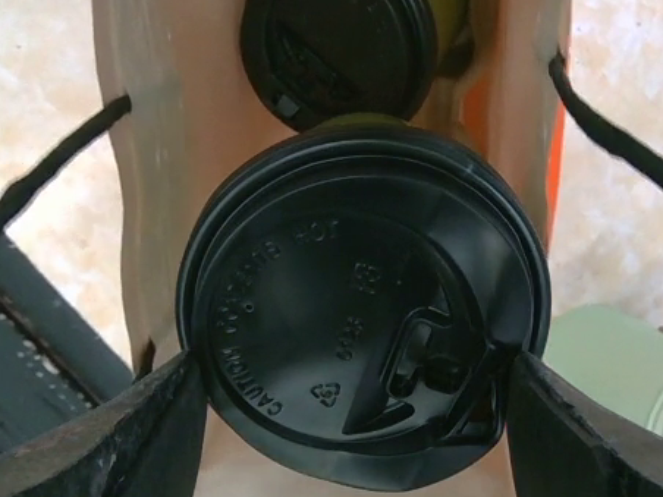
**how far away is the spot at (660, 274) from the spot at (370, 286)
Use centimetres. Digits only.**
47.8

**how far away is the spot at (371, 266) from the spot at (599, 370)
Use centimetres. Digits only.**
36.4

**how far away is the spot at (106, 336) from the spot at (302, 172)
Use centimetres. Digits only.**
33.4

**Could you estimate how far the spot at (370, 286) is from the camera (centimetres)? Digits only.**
13.7

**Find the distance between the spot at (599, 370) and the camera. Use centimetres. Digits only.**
43.9

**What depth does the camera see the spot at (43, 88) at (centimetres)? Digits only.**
39.9

